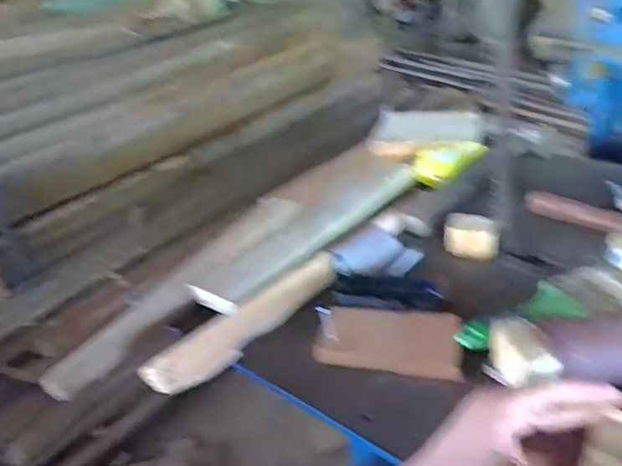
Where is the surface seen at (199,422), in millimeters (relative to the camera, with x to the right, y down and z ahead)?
(-284, 485, 1358)

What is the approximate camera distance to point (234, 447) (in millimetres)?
1357

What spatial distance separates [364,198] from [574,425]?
44.2 cm

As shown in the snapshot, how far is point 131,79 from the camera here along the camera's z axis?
1.60 m

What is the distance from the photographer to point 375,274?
61.0 cm

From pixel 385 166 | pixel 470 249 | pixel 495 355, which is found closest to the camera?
pixel 495 355

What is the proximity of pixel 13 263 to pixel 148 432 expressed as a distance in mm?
577

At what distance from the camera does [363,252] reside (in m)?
0.64

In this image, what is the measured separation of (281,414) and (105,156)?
0.89 m

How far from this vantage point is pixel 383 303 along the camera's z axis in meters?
0.56

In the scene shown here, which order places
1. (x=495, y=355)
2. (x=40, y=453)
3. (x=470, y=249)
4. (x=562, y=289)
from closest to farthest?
(x=495, y=355)
(x=562, y=289)
(x=470, y=249)
(x=40, y=453)

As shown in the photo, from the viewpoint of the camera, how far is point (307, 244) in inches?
25.57

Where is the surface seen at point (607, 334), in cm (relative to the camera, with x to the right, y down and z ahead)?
(24.5, 8.4, 43.4)

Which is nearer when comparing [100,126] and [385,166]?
[385,166]

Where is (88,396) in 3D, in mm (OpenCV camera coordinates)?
(-532, 392, 1277)

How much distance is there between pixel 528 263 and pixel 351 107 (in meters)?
1.65

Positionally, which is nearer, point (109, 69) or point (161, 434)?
point (161, 434)

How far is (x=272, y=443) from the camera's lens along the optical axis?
1.35 meters

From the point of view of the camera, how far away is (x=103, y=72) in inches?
62.09

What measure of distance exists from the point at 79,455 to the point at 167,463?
0.21 m

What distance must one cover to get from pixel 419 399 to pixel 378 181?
1.112 feet

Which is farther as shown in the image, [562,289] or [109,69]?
[109,69]

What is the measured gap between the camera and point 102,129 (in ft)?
5.13
